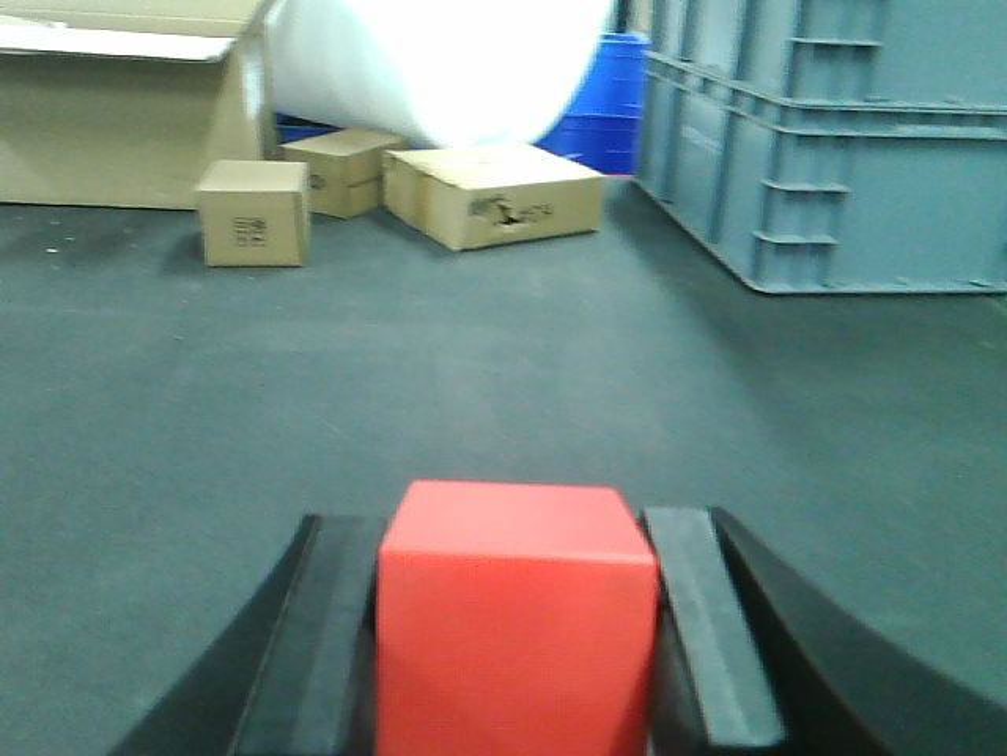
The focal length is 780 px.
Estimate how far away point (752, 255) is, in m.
0.940
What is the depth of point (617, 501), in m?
0.113
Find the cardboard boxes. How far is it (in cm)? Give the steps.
Location: (254, 210)
Opposite edges: (199, 213), (309, 213)
Size in pixels = 309 - 199 = 110 px
True size: about 12.3 cm
Depth = focal length * true size / size in pixels = 780 * 12.3 / 110 = 87.2 cm
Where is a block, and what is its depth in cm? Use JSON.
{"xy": [518, 632], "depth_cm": 9.2}
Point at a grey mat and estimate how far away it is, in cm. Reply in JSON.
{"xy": [474, 396], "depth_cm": 69.7}
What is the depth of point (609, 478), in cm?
59.4
